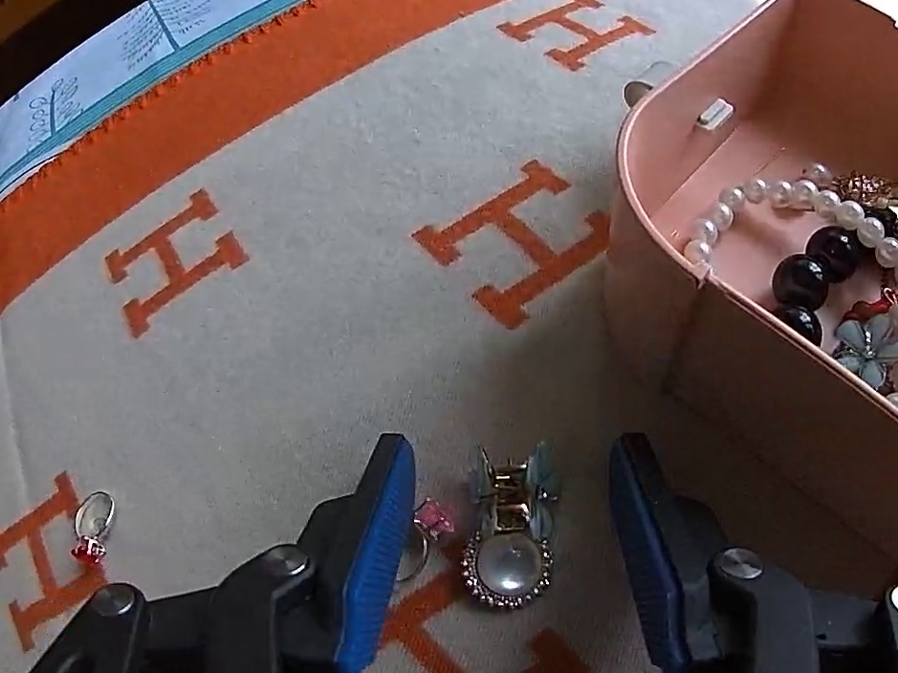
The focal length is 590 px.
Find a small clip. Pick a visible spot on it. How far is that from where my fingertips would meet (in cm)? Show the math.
Where the fingertips would meet: pixel (502, 457), depth ≈ 13.1 cm
Small clip: pixel (513, 484), depth ≈ 12.5 cm
Forward = object depth - fingertip depth = 12.5 - 13.1 = -0.6 cm
Right of the fingertips ≈ 0.2 cm
Down from the fingertips ≈ 0.5 cm
Total distance = √(forward² + right² + down²) = √((-0.6)² + 0.2² + 0.5²) = 0.8 cm
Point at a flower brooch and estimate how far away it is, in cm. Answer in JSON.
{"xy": [881, 350], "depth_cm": 11.9}
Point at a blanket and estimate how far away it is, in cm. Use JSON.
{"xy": [278, 383], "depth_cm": 14.5}
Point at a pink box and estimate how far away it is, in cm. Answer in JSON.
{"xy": [737, 345], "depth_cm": 10.1}
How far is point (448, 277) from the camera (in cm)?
15.8
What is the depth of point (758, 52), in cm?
15.1
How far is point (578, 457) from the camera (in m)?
0.130
